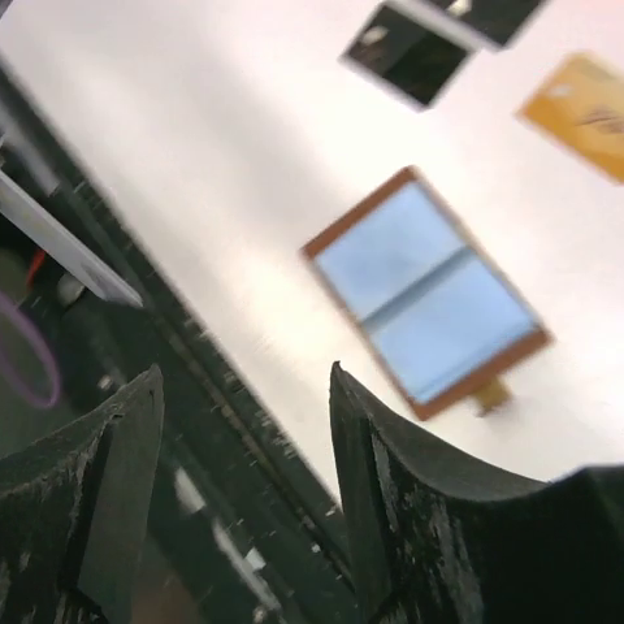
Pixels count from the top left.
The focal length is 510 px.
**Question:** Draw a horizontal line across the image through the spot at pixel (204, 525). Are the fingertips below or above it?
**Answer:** Above.

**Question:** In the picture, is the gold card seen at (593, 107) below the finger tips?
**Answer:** No.

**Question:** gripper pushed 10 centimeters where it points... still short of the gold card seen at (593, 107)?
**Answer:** Yes.

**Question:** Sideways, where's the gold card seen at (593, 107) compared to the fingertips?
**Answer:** 8.8 inches to the right.

